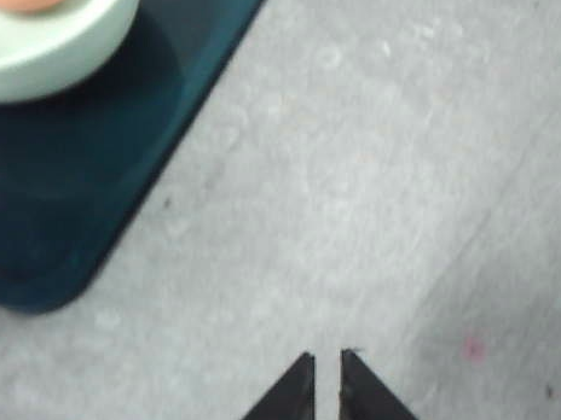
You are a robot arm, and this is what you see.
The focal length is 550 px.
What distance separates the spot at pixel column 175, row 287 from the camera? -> 9.9 in.
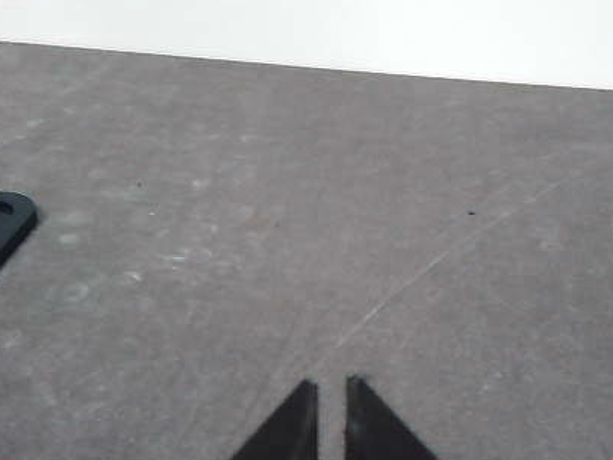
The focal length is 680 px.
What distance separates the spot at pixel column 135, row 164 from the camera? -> 19.7 in.
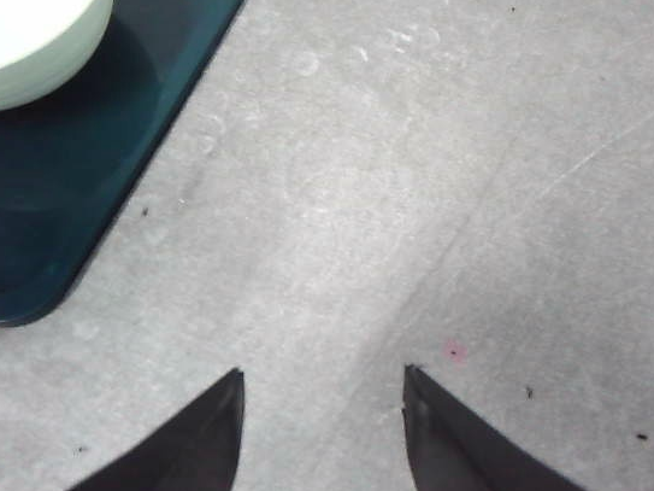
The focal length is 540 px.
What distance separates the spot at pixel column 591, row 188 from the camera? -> 11.3 in.
